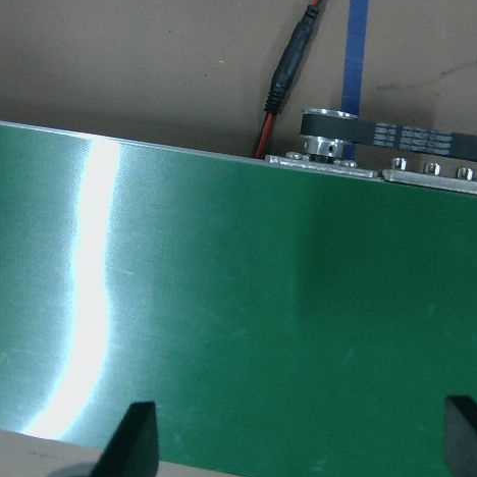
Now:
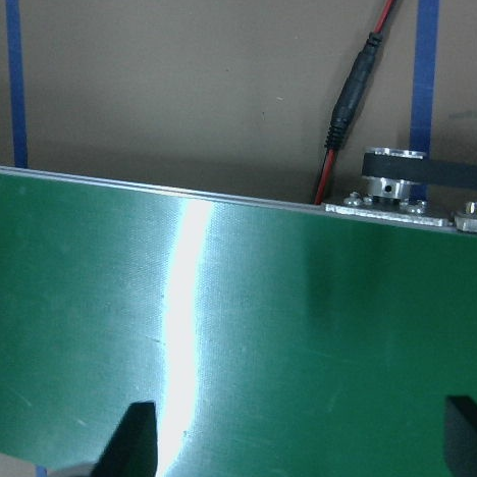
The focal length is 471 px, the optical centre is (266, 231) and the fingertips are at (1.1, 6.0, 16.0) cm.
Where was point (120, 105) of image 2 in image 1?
[55, 58]
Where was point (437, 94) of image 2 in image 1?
[366, 67]
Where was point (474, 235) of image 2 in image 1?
[399, 185]
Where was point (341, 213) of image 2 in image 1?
[284, 164]
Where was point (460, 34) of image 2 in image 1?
[387, 14]
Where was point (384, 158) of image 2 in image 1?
[321, 118]
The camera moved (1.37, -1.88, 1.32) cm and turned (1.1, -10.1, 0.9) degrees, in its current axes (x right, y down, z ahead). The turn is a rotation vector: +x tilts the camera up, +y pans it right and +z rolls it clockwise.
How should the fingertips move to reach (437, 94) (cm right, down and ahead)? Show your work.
Same point in image 1: (366, 67)
Lens distortion: small
Corrected for the turn = (366, 67) rotated by (-1.1, 10.1, -0.9) degrees = (453, 66)
Parallax in y = 66 - 94 = -28 px
Pixels from centre = 66 - 231 = -165 px
Depth = (focal length · move down - pixels from centre · move ahead) / parallax = (471 · (-1.88) - (-165) · 1.32) / (-28) = (-885.48 - (-217.8)) / (-28) = -667.68 / (-28) = 23.8 cm
Right of the camera = (x - centre x) · depth / focal length = (437 - 266) · 23.8 / 471 = 8.6 cm
Down from the camera = (y - centre y) · depth / focal length = (94 - 231) · 23.8 / 471 = -6.9 cm
Offset = (right, down, depth) - fingertips = (8.6, -6.9, 23.8) - (1.1, 6.0, 16.0) = (7.5, -12.9, 7.8) cm
Between the fingers? no
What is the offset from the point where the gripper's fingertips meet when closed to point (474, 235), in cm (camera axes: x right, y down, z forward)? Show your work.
Same point in image 1: (399, 185)
Lens distortion: small
Corrected for the turn = (399, 185) rotated by (-1.1, 10.1, -0.9) degrees = (493, 188)
Parallax in y = 188 - 235 = -47 px
Pixels from centre = 188 - 231 = -43 px
Depth = (focal length · move down - pixels from centre · move ahead) / parallax = (471 · (-1.88) - (-43) · 1.32) / (-47) = (-885.48 - (-56.76)) / (-47) = -828.72 / (-47) = 17.6 cm
Right of the camera = (x - centre x) · depth / focal length = (474 - 266) · 17.6 / 471 = 7.8 cm
Down from the camera = (y - centre y) · depth / focal length = (235 - 231) · 17.6 / 471 = 0.1 cm
Offset = (right, down, depth) - fingertips = (7.8, 0.1, 17.6) - (1.1, 6.0, 16.0) = (6.7, -5.9, 1.6) cm
Between the fingers? no
